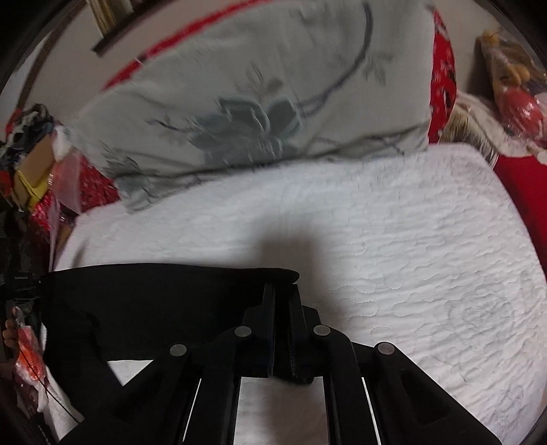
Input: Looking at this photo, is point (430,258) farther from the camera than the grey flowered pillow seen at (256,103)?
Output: no
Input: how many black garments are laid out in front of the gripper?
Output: just one
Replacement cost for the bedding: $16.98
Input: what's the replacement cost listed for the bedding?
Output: The bedding's replacement cost is listed as $16.98.
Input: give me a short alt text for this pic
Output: Gripper over dark clothing on a bed
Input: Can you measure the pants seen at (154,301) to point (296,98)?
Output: 29.2 cm
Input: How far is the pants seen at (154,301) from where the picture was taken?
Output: 20.2 cm
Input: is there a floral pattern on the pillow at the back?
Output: Yes, the pillow has a floral pattern.
